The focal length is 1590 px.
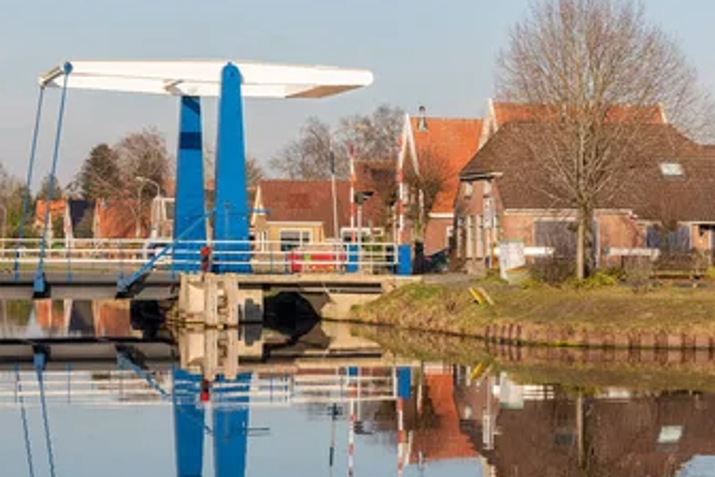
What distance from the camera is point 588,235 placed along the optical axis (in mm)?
40780

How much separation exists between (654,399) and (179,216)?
1661 cm

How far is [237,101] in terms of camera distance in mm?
32871

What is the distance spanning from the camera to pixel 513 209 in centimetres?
4522

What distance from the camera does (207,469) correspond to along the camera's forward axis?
16.0 metres

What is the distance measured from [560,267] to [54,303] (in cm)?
2902

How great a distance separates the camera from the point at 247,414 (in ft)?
67.4

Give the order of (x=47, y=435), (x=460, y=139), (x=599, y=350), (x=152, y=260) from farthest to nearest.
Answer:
(x=460, y=139) > (x=152, y=260) > (x=599, y=350) > (x=47, y=435)

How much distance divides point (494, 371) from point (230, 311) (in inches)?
407

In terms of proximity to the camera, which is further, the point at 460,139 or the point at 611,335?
the point at 460,139

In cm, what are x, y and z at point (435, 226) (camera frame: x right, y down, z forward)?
(277, -42, 5660)

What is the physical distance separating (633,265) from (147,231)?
4640cm

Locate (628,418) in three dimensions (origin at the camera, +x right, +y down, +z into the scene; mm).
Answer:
(3371, 2236, 19557)

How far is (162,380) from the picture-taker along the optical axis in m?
25.2

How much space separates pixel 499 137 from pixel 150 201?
34608 millimetres

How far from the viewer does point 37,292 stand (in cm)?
3411

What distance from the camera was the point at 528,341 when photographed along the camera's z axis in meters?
30.7

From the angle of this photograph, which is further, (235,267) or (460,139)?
(460,139)

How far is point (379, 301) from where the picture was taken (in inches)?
1471

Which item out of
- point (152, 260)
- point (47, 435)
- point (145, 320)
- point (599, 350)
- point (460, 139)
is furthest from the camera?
point (460, 139)

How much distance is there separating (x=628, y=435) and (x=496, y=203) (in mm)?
28555

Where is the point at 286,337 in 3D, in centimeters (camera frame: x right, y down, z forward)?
(-157, 218, 3501)

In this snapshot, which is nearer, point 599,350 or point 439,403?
point 439,403
